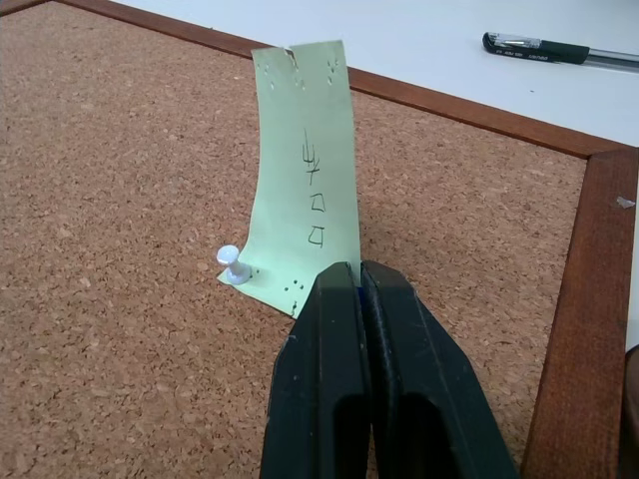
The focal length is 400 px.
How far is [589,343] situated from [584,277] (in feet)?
0.08

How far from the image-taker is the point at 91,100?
18.7 centimetres

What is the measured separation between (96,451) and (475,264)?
0.380 ft

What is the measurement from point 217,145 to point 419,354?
13.0 centimetres

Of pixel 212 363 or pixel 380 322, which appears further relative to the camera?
pixel 212 363

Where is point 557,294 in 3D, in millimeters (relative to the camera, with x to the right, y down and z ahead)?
(74, 16, 119)

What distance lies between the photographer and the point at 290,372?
0.06 meters

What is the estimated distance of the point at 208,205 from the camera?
0.14 m

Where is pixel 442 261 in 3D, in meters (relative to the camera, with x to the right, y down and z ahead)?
(0.041, 0.007, 0.127)

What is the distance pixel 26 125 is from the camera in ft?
0.57

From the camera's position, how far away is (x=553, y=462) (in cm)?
8.9

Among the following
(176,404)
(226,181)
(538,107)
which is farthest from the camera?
(538,107)

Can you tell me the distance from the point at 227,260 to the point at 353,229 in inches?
1.49

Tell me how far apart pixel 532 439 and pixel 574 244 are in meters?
0.07

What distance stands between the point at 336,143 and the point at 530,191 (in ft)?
0.31

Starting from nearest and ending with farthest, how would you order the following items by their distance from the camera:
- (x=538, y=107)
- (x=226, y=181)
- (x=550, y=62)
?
(x=226, y=181)
(x=538, y=107)
(x=550, y=62)

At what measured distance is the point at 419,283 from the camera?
0.12 m

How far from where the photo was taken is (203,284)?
0.12m

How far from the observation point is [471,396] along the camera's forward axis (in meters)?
0.06

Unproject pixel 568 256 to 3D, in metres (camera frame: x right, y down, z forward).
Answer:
(0.084, 0.005, 0.128)

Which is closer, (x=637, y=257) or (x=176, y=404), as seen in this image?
(x=176, y=404)

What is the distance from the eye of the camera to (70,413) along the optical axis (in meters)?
0.09

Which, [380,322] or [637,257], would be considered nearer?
[380,322]
